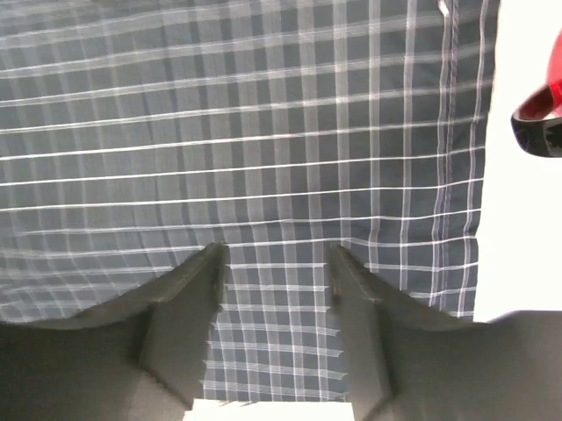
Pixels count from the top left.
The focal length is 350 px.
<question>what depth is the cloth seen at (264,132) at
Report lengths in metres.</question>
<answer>0.196 metres</answer>
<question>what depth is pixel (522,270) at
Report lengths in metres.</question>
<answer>0.202 metres</answer>
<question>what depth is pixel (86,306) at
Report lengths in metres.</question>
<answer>0.253 metres</answer>
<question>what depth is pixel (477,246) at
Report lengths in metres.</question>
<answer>0.201 metres</answer>
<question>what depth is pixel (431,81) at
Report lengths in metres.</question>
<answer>0.177 metres</answer>
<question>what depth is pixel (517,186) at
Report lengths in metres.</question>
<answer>0.188 metres</answer>
